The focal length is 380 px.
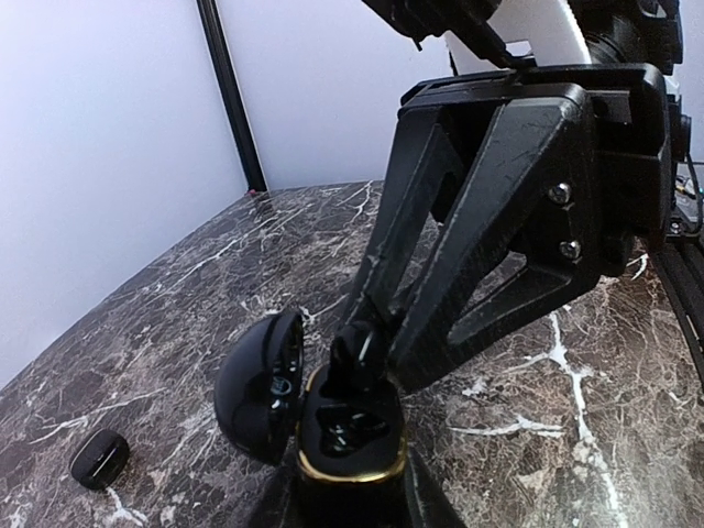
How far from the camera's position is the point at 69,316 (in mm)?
471

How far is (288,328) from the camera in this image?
0.307ft

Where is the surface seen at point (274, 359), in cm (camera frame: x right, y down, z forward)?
(-1.6, 2.1, 8.3)

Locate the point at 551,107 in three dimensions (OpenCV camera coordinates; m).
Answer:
(0.052, -0.040, 0.079)

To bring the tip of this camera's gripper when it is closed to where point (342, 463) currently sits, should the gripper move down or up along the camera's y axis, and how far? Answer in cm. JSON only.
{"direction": "up", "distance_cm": 1.7}

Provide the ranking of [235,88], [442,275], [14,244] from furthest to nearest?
1. [235,88]
2. [14,244]
3. [442,275]

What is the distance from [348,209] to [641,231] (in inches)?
19.57

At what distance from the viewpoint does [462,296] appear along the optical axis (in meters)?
0.089

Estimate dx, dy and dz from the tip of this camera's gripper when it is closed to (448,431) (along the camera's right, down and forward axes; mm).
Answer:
(62, 49, 120)

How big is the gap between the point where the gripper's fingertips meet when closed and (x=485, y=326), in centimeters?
5.3

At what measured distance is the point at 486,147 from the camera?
0.291 ft

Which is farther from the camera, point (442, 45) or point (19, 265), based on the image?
point (442, 45)

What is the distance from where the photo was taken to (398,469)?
6.2 centimetres

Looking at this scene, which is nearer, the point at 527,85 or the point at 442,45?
the point at 527,85

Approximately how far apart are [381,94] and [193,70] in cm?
39.7

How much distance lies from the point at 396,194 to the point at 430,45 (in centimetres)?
61.4

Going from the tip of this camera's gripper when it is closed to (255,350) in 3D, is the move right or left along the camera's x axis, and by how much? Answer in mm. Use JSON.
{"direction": "left", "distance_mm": 23}

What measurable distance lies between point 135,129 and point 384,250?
0.651 meters

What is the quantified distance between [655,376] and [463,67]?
0.773 feet

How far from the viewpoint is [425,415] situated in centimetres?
22.8

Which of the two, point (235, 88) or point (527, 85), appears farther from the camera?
point (235, 88)

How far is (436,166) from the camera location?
10.7cm

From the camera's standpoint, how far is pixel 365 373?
87 millimetres

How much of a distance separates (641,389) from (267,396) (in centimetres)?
24.8

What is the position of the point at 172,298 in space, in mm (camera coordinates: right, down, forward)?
(-220, 42, 451)

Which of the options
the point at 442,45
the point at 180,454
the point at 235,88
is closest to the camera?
the point at 180,454

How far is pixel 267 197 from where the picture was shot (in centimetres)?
74.9
